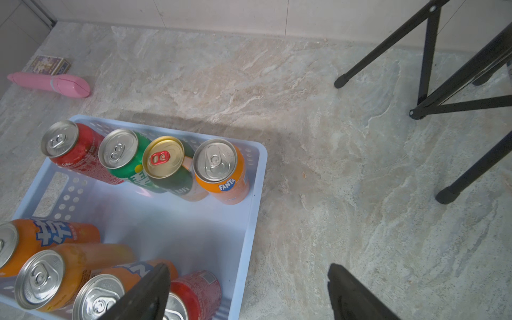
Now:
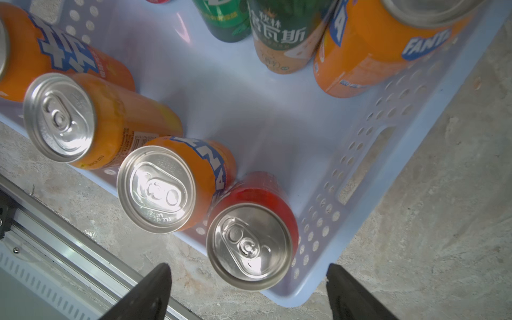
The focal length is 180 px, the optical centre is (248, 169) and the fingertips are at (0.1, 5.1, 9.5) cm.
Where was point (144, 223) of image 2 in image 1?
out of view
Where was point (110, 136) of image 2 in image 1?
[73, 279]
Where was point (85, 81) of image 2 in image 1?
[61, 249]
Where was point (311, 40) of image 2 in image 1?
[196, 186]
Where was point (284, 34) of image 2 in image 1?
[176, 191]
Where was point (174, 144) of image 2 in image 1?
[114, 270]
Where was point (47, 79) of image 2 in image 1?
[37, 255]
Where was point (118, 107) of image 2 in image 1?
[81, 258]
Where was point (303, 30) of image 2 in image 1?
[185, 187]
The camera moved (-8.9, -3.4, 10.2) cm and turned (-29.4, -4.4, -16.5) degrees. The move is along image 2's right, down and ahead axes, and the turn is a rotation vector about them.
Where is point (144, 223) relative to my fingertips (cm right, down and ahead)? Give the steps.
Same point in image 1: out of view, so can't triangulate
Depth by eye ≈ 12.0 cm
Right of the camera ≈ -6.9 cm
Down from the camera ≈ 3.3 cm
From the fingertips = (right, down, depth) - fingertips = (-6.9, 3.3, 12.0) - (0.1, 5.1, 9.5) = (-7.0, -1.8, 2.5) cm
Between the fingers? no
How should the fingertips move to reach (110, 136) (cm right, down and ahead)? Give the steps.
Same point in image 1: (73, 279)
Lens distortion: small
With the camera's turn undone = (73, 279) rotated by (29.4, 4.4, 16.5) degrees = (104, 131)
Parallax in x = 104 - 110 = -6 px, too small to triangulate
Depth by eye ≈ 12.6 cm
Right of the camera = (x - centre x) * depth / focal length = (110 - 248) * 12.6 / 180 = -9.7 cm
Down from the camera = (y - centre y) * depth / focal length = (136 - 169) * 12.6 / 180 = -2.3 cm
From the fingertips = (right, down, depth) - fingertips = (-9.7, -2.3, 12.6) - (0.1, 5.1, 9.5) = (-9.8, -7.4, 3.1) cm
Between the fingers? no
